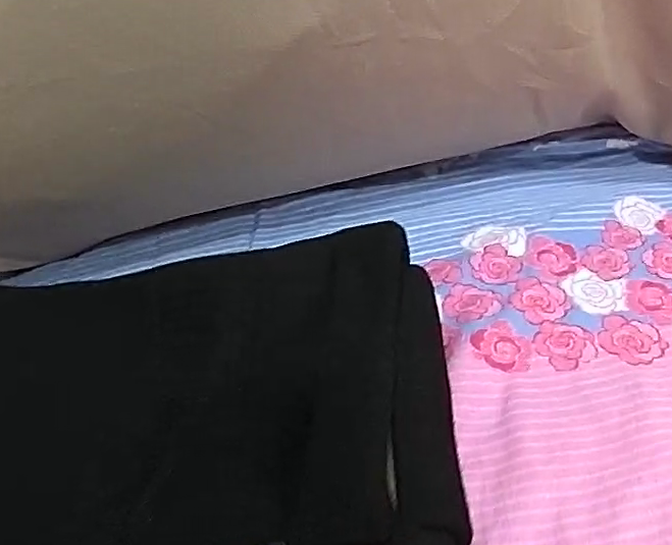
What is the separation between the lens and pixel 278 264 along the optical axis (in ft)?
0.95

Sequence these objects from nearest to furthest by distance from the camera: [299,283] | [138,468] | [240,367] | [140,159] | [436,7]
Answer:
[138,468]
[240,367]
[299,283]
[436,7]
[140,159]

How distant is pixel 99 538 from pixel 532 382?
19.5 centimetres

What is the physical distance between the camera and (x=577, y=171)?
416mm

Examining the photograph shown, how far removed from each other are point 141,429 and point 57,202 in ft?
0.74

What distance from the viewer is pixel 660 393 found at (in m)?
0.26

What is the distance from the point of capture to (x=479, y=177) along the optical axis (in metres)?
0.43

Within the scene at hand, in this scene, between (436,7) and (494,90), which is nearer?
(436,7)

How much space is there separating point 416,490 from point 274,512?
0.150ft

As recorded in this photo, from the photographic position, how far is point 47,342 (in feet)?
0.92

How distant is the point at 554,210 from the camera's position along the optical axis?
0.39 m

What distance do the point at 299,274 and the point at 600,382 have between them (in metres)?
0.14

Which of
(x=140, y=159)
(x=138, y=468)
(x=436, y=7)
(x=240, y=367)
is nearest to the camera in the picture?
(x=138, y=468)

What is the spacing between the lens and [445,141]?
0.40 meters

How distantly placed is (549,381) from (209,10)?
24.1cm

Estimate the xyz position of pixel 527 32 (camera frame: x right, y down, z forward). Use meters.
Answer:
(0.113, -0.143, 0.339)

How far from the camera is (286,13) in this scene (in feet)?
1.01

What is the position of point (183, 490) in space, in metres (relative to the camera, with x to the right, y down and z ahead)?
(-0.048, 0.068, 0.187)

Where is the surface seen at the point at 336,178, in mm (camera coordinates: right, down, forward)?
(1, -63, 422)

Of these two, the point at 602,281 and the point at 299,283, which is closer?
the point at 299,283

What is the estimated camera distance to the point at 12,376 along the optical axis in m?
0.27

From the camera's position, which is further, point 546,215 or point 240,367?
point 546,215

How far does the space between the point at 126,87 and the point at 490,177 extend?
24.2cm
